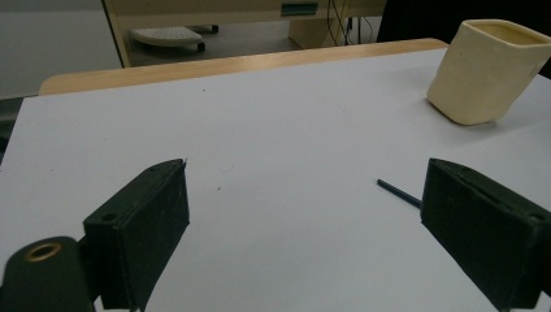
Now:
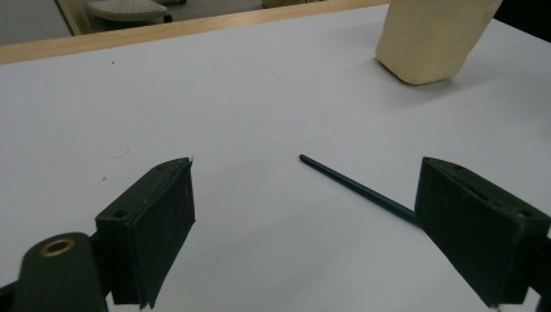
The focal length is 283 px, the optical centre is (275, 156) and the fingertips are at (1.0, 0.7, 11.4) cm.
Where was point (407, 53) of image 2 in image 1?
[460, 98]
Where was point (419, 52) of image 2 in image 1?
[471, 98]
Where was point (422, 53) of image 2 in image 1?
[475, 99]
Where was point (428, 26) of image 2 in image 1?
[480, 76]
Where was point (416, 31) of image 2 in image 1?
[470, 80]
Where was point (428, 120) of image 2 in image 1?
[479, 156]
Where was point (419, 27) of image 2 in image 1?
[473, 77]
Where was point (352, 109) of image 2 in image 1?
[412, 143]
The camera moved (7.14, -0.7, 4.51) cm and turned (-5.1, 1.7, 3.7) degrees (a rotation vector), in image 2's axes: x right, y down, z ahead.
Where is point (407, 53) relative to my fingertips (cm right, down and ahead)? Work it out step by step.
In image 1: (460, 98)
Lens distortion: small
Corrected for the turn = (460, 98) rotated by (5.1, -1.7, -3.7) degrees = (448, 61)
Parallax in x = 448 - 407 = 41 px
Pixels from centre = 448 - 275 = 173 px
Depth = (focal length * move right - pixels from centre * move ahead) / parallax = (283 * 7.14 - 173 * 4.51) / 41 = (2020.62 - 780.23) / 41 = 1240.39 / 41 = 30.3 cm
Right of the camera = (x - centre x) * depth / focal length = (407 - 275) * 30.3 / 283 = 14.1 cm
Down from the camera = (y - centre y) * depth / focal length = (53 - 156) * 30.3 / 283 = -11.0 cm
From the fingertips = (right, down, depth) - fingertips = (14.1, -11.0, 30.3) - (1.0, 0.7, 11.4) = (13.1, -11.7, 18.9) cm
Is that point where the fingertips would close? no
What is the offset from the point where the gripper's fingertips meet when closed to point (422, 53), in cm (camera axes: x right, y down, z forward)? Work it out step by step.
In image 1: (475, 99)
Lens distortion: small
Corrected for the turn = (475, 99) rotated by (5.1, -1.7, -3.7) degrees = (462, 61)
Parallax in x = 462 - 422 = 40 px
Pixels from centre = 462 - 275 = 187 px
Depth = (focal length * move right - pixels from centre * move ahead) / parallax = (283 * 7.14 - 187 * 4.51) / 40 = (2020.62 - 843.37) / 40 = 1177.25 / 40 = 29.4 cm
Right of the camera: about 15.4 cm
Down from the camera: about -10.8 cm
From the fingertips = (right, down, depth) - fingertips = (15.4, -10.8, 29.4) - (1.0, 0.7, 11.4) = (14.4, -11.5, 18.0) cm
Is that point where the fingertips would close? no
